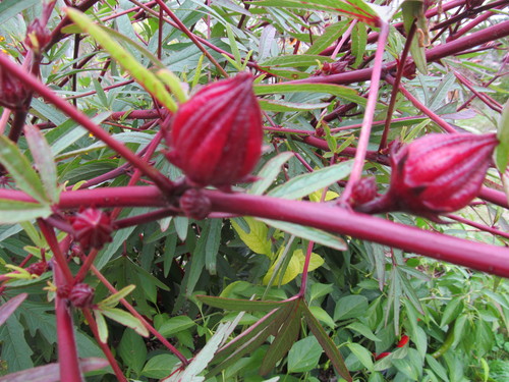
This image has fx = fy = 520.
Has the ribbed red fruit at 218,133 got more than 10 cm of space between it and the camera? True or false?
True.
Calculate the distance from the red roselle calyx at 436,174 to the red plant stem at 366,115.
6.0 cm.
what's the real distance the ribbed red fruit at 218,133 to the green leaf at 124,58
4.0 cm.
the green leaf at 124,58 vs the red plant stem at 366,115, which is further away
The red plant stem.
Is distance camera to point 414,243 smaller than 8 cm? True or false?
False.
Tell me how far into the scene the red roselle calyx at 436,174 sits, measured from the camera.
17.2 cm.
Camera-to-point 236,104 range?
16.5 cm.
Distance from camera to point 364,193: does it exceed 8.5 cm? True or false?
True.
